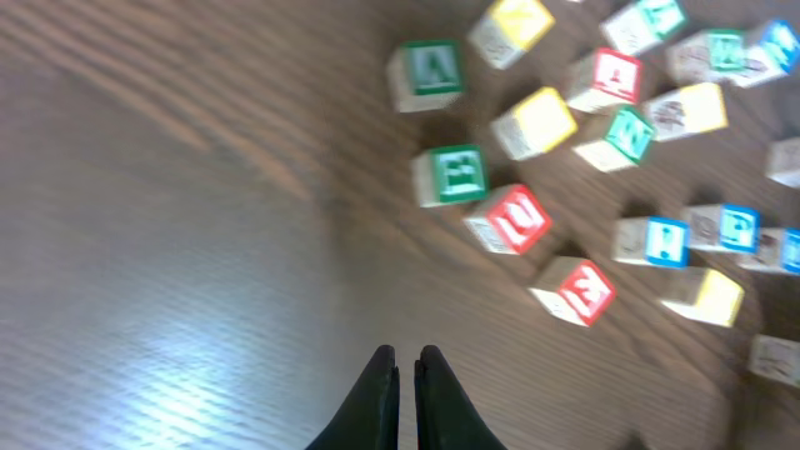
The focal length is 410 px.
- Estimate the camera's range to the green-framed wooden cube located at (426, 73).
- The distance from the camera to the green-framed wooden cube located at (426, 73) is 22.1 cm.
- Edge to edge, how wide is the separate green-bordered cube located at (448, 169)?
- The separate green-bordered cube located at (448, 169) is approximately 4.2 cm in width.
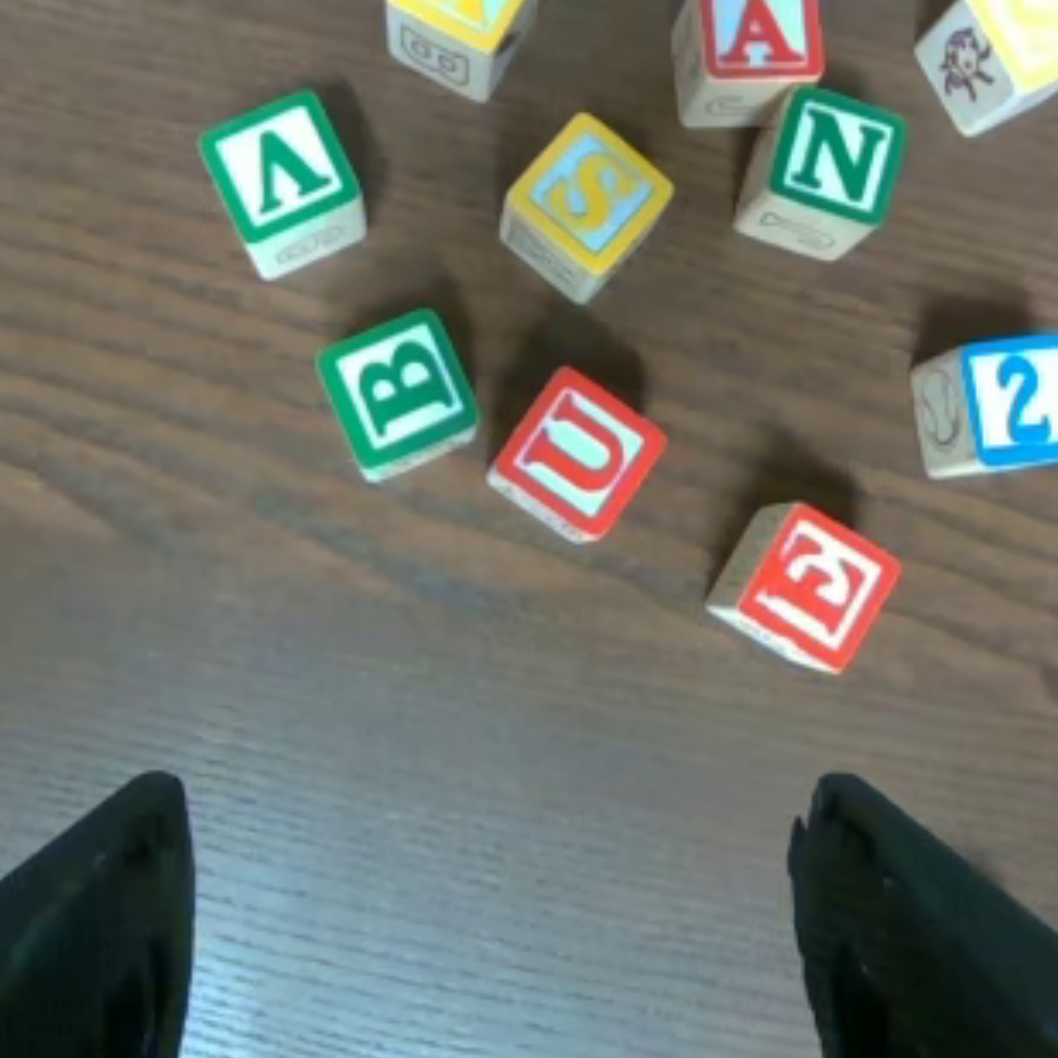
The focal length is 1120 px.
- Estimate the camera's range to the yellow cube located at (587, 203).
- The distance from the camera to the yellow cube located at (587, 203) is 26.4 cm.
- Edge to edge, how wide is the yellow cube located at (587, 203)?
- The yellow cube located at (587, 203) is approximately 3.8 cm in width.
